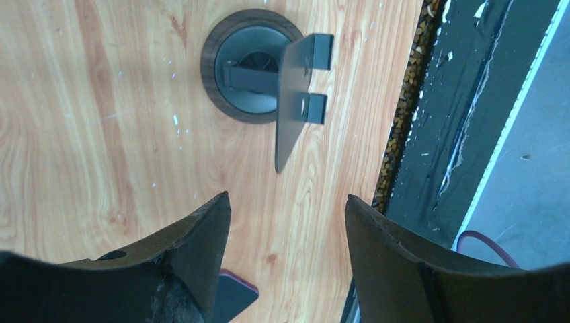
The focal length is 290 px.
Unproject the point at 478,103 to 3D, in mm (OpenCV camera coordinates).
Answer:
(201, -64, 307)

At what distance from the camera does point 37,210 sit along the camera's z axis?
0.268 metres

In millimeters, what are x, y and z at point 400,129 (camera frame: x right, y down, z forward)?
(120, -38, 317)

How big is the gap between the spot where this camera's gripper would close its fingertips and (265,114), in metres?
0.130

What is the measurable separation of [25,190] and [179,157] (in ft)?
0.450

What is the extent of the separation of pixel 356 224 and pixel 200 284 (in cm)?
6.5

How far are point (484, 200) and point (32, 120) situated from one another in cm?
49.3

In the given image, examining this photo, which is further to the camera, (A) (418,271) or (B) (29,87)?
(B) (29,87)

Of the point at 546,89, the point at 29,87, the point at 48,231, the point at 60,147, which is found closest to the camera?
the point at 29,87

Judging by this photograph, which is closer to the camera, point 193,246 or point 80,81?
point 193,246

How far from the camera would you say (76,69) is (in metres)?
0.222

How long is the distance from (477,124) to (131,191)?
369 millimetres

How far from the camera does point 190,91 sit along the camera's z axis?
0.247 meters

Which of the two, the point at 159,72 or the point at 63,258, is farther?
the point at 63,258

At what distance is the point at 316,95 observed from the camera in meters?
0.225

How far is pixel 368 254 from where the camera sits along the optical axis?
0.106 metres

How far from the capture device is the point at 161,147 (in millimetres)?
264

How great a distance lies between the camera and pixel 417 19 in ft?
0.842

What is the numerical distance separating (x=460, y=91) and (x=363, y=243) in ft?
0.852

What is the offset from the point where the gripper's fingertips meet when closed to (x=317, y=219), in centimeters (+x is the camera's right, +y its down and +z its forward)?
(3.3, 4.6, 19.1)

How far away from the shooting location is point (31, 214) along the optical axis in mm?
268

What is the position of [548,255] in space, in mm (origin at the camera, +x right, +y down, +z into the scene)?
(418, 147, 466)

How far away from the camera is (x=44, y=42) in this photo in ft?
0.691

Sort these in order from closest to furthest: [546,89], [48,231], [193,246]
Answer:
[193,246] → [48,231] → [546,89]

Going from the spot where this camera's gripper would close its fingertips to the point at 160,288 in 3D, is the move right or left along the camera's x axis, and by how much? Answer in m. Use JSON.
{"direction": "left", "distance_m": 0.029}

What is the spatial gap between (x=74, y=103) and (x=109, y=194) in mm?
89

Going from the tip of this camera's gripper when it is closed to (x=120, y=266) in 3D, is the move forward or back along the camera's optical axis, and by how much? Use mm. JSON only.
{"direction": "back", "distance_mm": 91}
